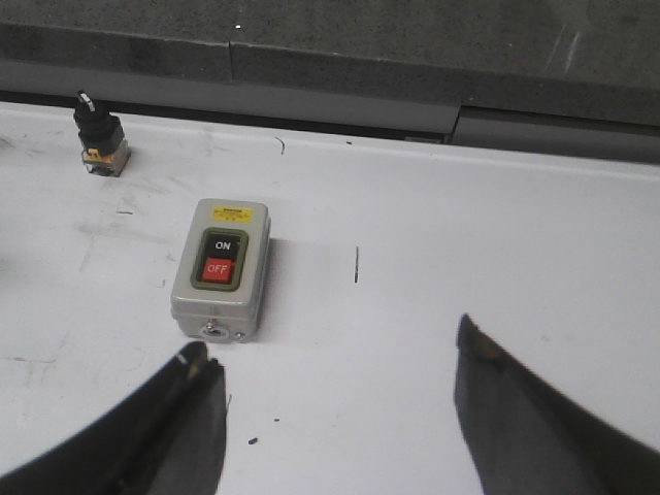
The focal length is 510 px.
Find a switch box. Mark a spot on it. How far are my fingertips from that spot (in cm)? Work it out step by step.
Where the fingertips would meet: at (340, 374), depth ≈ 11.7 cm
Switch box: at (219, 284), depth ≈ 34.3 cm
Forward = object depth - fingertip depth = 34.3 - 11.7 = 22.6 cm
Right of the fingertips ≈ -7.6 cm
Down from the fingertips ≈ 0.1 cm
Distance = sqrt(forward^2 + right^2 + down^2) = sqrt(22.6^2 + (-7.6)^2 + 0.1^2) = 23.8 cm
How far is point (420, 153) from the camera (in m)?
0.520
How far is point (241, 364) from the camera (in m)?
0.364
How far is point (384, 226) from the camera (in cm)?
45.7
